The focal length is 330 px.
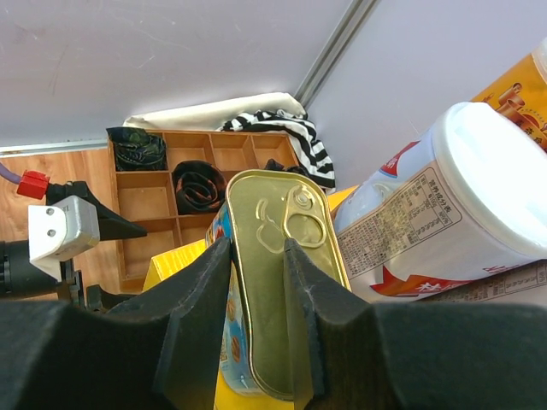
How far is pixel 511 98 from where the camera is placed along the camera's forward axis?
6.23 inches

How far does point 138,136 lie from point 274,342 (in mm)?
495

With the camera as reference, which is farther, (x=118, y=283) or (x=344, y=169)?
(x=344, y=169)

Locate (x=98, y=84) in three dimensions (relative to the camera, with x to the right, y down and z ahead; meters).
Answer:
(-0.279, -0.191, 0.533)

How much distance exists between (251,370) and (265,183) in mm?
83

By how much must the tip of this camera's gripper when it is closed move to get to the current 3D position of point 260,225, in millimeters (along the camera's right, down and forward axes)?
(2, -9, 2)

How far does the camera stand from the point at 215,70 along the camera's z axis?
609 millimetres

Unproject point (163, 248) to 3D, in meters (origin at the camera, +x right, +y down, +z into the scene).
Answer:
(-0.171, 0.073, 0.530)

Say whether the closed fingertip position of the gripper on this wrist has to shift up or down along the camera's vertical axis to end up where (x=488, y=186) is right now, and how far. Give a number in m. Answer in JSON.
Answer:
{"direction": "up", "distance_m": 0.025}

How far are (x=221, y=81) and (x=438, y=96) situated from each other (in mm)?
384

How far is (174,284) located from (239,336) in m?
0.058

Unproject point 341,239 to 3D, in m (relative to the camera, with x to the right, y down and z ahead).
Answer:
(0.036, 0.019, 0.169)

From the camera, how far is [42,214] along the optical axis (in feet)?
0.871

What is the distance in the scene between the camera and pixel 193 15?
496 mm

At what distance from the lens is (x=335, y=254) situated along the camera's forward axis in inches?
6.23

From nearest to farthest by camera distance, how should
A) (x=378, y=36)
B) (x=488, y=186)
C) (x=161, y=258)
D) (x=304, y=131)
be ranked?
(x=488, y=186) → (x=161, y=258) → (x=378, y=36) → (x=304, y=131)

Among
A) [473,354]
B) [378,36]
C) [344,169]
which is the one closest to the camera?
[473,354]

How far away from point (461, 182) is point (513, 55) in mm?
445

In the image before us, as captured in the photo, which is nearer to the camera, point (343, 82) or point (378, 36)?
point (378, 36)

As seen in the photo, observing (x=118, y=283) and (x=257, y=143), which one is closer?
(x=118, y=283)

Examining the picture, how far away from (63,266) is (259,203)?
233 mm

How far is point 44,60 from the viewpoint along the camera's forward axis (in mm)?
463

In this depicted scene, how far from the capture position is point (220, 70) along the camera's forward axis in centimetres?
61.4

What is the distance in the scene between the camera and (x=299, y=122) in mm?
742

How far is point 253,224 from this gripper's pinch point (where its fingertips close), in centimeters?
1.0

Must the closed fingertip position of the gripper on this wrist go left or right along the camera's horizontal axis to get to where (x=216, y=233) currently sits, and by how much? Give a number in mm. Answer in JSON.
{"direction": "left", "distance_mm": 20}

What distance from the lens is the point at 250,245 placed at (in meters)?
0.145
